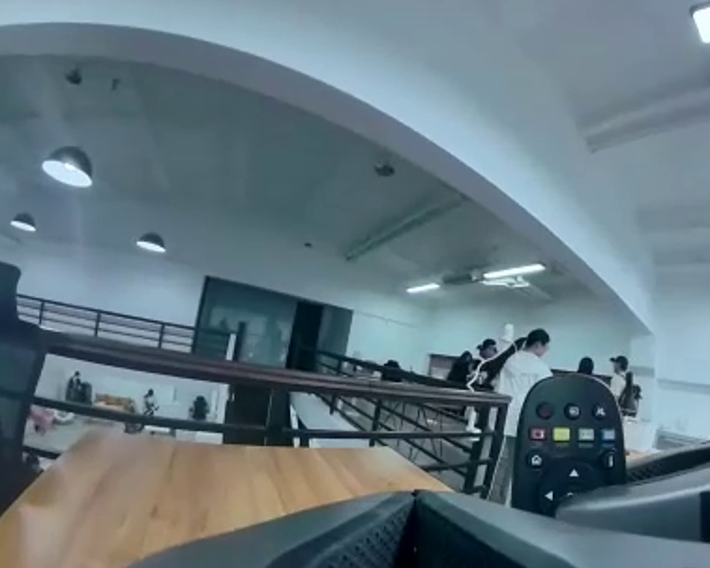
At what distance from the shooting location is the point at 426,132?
4.518 feet

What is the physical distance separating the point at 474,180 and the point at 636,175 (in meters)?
2.58

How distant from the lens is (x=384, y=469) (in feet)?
2.58

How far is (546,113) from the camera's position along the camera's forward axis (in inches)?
78.51

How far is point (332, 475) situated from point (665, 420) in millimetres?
5018

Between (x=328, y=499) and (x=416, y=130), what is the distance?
1546 mm

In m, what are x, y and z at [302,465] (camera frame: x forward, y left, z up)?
(0.734, 0.177, -0.527)

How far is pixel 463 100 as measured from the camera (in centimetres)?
158.2

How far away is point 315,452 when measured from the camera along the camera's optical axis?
846mm

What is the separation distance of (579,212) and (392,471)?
2.58 meters

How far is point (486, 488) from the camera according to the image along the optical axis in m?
1.31

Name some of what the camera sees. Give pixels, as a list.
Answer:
- remote [572, 428]

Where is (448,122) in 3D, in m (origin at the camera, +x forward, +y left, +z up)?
(1.475, -0.476, 0.916)

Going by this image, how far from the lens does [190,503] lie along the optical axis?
45.0cm

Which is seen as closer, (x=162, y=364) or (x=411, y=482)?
(x=411, y=482)

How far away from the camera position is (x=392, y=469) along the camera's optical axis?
792mm

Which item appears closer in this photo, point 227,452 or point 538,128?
point 227,452

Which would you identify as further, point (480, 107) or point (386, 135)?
point (480, 107)
